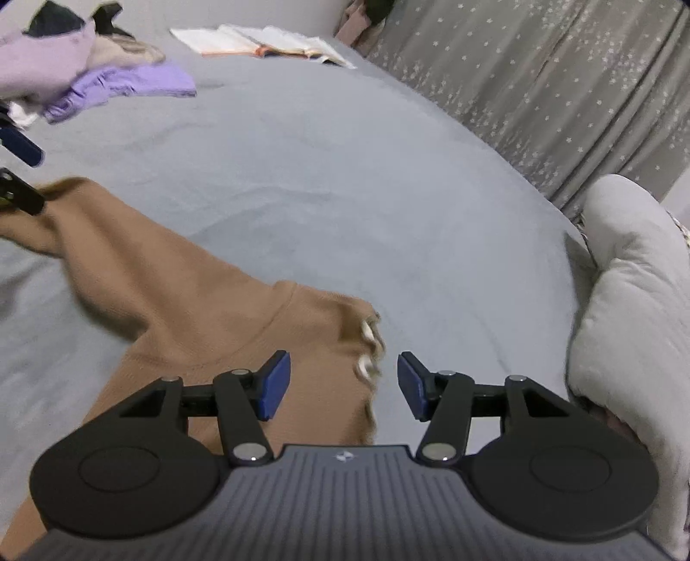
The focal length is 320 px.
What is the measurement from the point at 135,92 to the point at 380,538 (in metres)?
0.59

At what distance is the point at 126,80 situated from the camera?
37.3cm

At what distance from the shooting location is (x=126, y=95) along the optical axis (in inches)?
14.21

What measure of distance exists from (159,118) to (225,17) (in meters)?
1.59

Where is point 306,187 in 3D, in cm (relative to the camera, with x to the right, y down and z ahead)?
(-4.9, -11.4, 37.6)

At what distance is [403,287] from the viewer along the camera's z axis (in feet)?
1.10

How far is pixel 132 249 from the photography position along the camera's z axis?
0.20 m

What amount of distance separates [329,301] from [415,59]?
2.33 meters

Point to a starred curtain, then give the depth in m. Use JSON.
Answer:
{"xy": [539, 85], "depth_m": 1.463}

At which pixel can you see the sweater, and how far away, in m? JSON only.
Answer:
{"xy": [206, 310], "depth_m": 0.182}

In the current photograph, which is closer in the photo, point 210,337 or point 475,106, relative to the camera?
point 210,337

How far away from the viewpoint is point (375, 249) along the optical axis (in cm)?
35.6

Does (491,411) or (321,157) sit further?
(321,157)

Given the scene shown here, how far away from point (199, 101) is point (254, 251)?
333 millimetres

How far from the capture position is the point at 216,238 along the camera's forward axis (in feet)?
0.89

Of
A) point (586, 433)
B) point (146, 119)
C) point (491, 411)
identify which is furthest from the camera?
point (146, 119)

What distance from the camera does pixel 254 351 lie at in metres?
0.18

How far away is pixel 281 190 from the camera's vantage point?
352 millimetres

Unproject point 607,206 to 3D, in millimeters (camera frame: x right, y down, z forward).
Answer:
(601, -173, 547)
